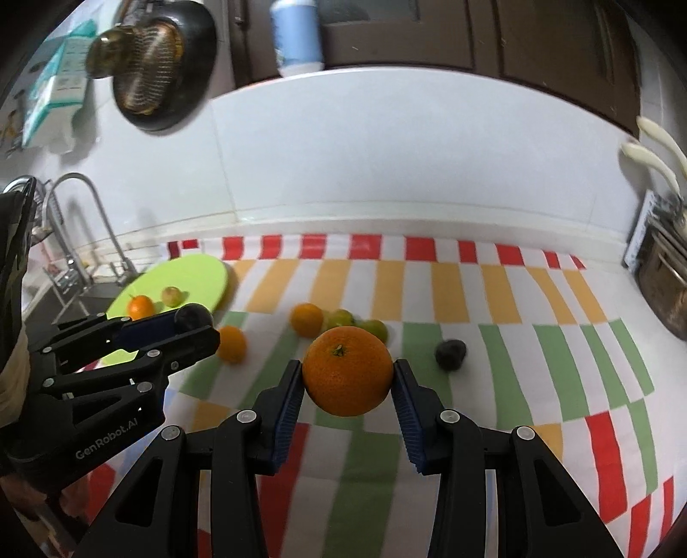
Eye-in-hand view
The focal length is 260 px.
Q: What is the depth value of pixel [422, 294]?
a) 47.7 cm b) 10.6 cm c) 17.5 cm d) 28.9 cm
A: d
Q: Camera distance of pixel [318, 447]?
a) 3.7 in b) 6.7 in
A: b
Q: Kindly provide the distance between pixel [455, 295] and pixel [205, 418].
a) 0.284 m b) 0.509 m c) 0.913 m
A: a
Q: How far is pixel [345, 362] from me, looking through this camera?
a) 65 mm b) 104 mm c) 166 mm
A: b
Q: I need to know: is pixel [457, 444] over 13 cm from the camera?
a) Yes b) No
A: b
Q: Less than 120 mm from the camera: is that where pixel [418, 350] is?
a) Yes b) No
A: b
